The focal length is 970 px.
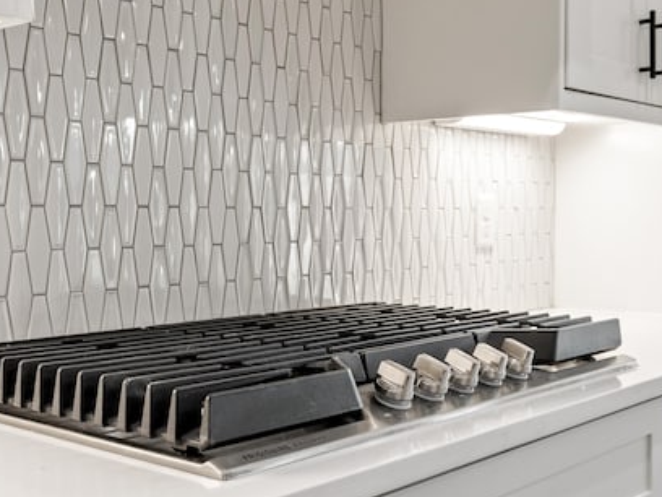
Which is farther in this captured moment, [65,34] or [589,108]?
[589,108]

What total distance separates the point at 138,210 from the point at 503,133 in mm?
1207

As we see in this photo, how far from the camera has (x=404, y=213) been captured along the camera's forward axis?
2246 mm

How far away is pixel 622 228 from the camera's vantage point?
2651 mm

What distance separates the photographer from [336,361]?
3.94 feet

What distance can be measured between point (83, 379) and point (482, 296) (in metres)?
1.52

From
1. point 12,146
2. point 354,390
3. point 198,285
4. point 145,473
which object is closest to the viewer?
point 145,473

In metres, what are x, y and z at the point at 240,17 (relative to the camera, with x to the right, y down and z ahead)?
(-0.17, -0.44, 1.85)

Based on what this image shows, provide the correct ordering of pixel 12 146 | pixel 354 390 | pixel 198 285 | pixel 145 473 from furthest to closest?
pixel 198 285 → pixel 12 146 → pixel 354 390 → pixel 145 473

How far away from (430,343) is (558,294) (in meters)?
1.44

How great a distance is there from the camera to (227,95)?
1.83 meters

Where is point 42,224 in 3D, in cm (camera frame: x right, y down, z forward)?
(-45, -4, 151)

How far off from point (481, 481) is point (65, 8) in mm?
975

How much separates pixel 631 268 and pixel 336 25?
1.10 meters

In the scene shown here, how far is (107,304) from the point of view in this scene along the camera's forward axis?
161 centimetres

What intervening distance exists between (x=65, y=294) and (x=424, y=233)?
100 cm

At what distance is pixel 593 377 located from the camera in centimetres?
150

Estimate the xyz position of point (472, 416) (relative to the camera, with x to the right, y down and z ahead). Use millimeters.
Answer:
(177, 210, 1222)

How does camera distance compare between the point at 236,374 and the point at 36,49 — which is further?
the point at 36,49

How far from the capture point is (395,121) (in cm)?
218

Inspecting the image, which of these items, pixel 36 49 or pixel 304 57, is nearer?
pixel 36 49

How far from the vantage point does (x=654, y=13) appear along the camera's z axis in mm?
2235

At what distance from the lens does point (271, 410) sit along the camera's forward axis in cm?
103
